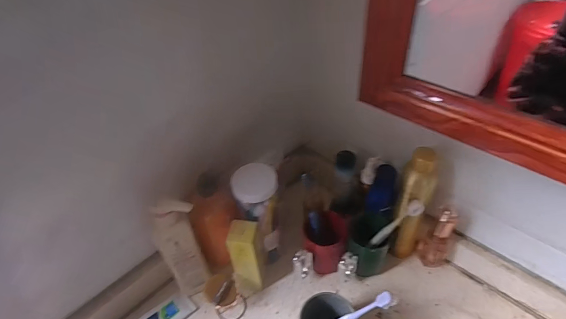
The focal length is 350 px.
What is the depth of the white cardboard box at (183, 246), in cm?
53.5
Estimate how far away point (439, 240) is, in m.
0.552
